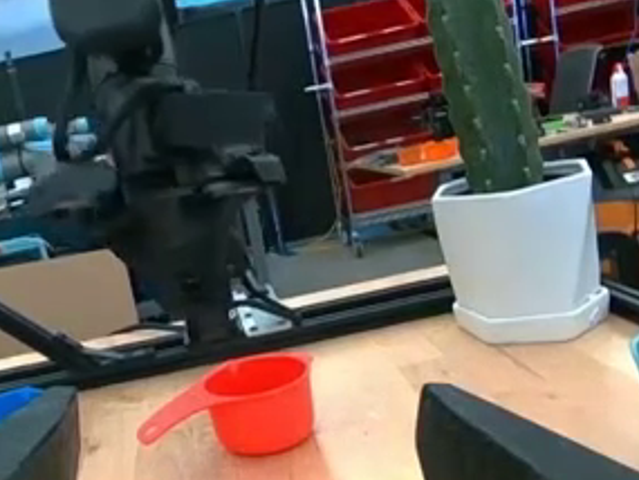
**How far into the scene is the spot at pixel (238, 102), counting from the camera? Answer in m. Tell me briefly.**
The spot at pixel (238, 102) sits about 0.43m away.

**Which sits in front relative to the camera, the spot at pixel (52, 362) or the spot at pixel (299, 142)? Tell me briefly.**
Looks like the spot at pixel (52, 362).

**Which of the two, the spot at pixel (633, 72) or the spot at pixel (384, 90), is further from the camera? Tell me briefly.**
I'd go with the spot at pixel (384, 90).

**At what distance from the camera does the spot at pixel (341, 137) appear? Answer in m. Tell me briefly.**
4.25m, roughly.

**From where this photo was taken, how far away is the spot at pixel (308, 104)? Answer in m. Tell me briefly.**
About 4.37m from the camera.

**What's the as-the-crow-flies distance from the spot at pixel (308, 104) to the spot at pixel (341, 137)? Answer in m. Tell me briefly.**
I get 0.31m.

